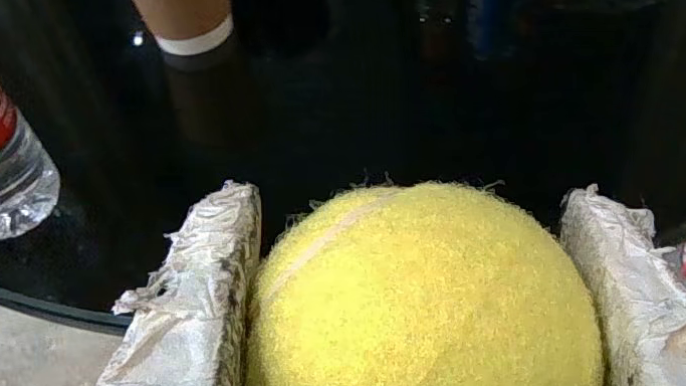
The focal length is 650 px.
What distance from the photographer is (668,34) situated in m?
0.440

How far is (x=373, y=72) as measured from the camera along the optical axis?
0.449m

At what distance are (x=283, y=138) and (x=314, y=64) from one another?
0.235 ft

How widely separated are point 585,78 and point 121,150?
1.009 ft

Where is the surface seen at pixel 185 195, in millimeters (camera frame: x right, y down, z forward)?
(-96, 2, 393)

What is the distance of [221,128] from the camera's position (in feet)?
1.414

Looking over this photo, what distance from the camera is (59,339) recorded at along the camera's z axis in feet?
2.791

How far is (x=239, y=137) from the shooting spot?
42.3 cm

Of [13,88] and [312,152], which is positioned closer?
[312,152]

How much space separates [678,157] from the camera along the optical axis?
0.371 m

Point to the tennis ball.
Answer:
(421, 376)

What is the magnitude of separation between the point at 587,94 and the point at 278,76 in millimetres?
207

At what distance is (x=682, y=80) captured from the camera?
411 millimetres

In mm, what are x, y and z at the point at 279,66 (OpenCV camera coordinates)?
(-45, -88, 464)

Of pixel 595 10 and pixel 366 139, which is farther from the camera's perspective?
pixel 595 10

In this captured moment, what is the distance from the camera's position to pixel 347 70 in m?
0.454

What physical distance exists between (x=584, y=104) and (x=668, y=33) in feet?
0.308

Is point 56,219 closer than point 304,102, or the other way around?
point 56,219
